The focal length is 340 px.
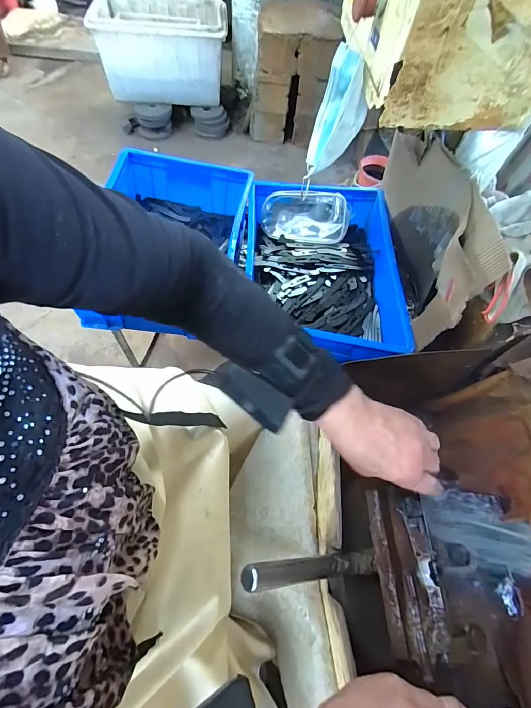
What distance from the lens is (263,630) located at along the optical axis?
0.54 metres

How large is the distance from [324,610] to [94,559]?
34.1 cm

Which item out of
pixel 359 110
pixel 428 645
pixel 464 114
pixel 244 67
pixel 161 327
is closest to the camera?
pixel 428 645

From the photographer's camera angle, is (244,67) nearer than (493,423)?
No

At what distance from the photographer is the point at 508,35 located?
321 millimetres

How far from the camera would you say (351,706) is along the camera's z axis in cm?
27.7

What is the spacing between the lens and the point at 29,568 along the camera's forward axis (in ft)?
0.55

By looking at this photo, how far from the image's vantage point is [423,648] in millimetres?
353

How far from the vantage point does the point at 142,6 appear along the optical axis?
1.55 metres

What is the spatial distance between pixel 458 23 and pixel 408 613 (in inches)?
23.26

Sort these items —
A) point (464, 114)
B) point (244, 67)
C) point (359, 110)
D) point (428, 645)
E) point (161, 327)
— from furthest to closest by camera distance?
1. point (244, 67)
2. point (161, 327)
3. point (359, 110)
4. point (464, 114)
5. point (428, 645)

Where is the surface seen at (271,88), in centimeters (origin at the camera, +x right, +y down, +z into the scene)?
(2.9, -139.1, 166.8)

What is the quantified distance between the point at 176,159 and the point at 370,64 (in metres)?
0.47

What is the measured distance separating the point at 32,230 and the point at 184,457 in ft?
1.17

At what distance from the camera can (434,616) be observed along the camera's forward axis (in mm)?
364

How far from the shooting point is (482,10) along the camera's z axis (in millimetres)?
302

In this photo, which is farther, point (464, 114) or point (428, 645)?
point (464, 114)

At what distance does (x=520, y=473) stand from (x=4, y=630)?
1.631 ft

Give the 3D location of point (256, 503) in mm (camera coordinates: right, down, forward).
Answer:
(-14, 221, 518)

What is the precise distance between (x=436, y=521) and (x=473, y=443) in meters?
0.12

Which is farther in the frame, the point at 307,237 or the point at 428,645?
the point at 307,237

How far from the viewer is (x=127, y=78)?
1659 mm

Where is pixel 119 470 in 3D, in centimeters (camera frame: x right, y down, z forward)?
(-9.5, 7.5, 22.2)
